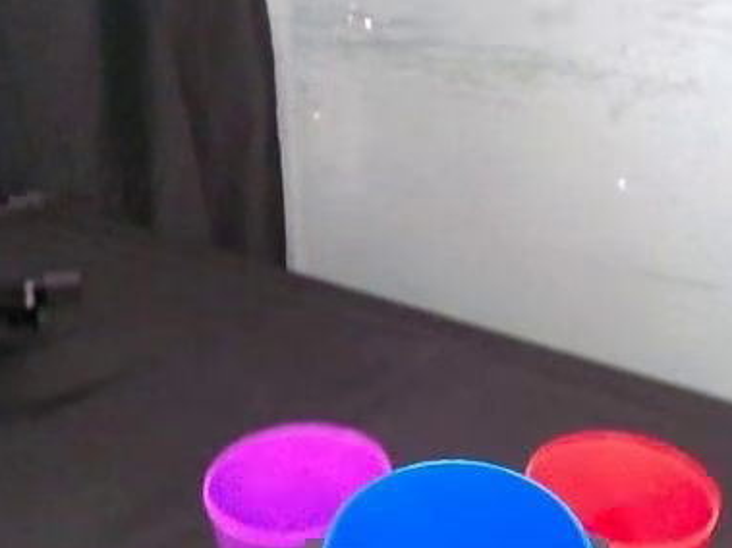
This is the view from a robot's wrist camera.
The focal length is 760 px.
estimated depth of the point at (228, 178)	99.3 cm
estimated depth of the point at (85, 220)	81.2 cm
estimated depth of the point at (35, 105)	86.1 cm
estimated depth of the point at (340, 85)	94.5 cm
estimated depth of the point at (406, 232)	94.8 cm
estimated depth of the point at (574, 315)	83.2 cm
